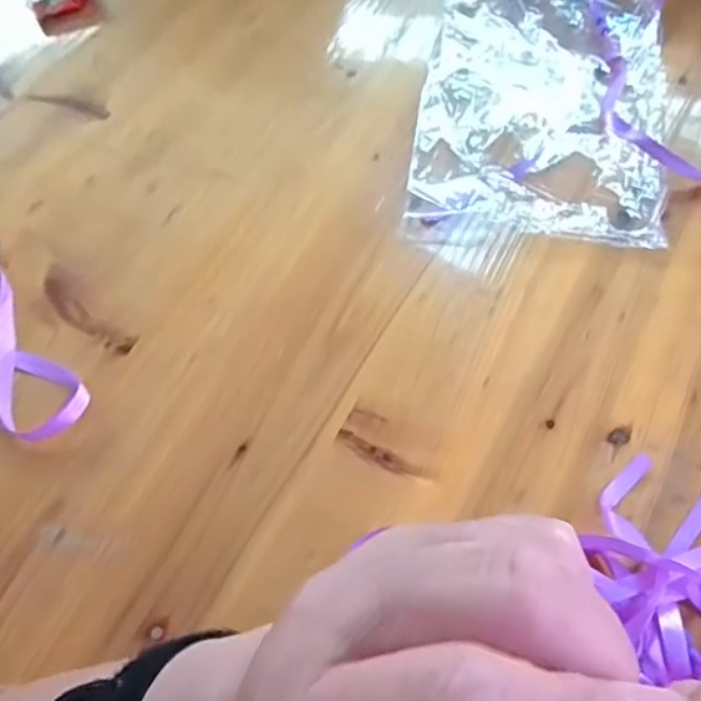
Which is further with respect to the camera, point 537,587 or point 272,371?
point 272,371

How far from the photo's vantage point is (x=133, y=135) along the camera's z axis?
21.34 inches

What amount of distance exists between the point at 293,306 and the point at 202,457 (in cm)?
10.5

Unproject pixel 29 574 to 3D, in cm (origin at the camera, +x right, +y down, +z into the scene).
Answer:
(-15.6, 11.4, 38.4)

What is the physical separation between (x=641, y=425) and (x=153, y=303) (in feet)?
0.98

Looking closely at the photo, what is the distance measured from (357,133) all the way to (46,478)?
29.9 cm

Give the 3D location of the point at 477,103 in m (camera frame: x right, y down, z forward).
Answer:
(0.093, -0.172, 0.508)

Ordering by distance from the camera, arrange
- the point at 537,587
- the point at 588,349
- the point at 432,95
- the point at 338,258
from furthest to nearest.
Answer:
the point at 432,95
the point at 338,258
the point at 588,349
the point at 537,587

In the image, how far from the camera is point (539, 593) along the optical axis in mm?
112

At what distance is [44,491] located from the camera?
1.331 feet

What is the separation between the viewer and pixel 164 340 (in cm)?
44.9

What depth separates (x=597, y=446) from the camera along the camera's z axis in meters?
0.38

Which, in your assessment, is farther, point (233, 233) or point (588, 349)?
point (233, 233)

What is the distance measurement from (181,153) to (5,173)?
0.11 meters

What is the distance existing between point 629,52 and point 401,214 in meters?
0.23

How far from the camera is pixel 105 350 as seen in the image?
45.1 centimetres

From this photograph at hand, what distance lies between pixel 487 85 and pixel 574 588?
465 millimetres

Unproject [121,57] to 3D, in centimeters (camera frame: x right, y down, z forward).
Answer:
(-16.1, -21.4, 59.1)

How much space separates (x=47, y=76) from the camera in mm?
584

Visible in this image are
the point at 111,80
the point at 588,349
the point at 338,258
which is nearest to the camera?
the point at 588,349

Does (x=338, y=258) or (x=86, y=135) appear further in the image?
(x=86, y=135)

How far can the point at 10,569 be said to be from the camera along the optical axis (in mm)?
386

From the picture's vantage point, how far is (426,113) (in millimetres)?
509
